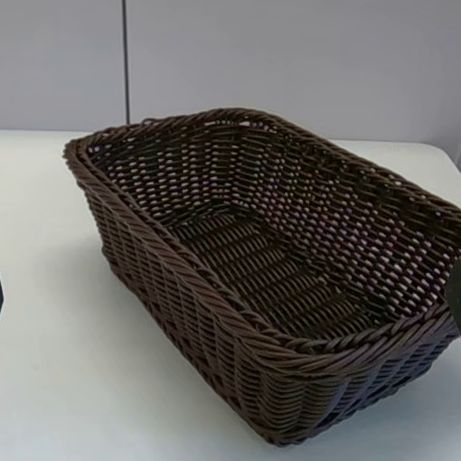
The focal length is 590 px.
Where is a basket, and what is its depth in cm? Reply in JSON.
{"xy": [282, 252], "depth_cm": 46.9}
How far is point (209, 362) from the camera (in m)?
0.35
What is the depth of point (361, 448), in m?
0.33
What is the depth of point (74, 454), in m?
0.33
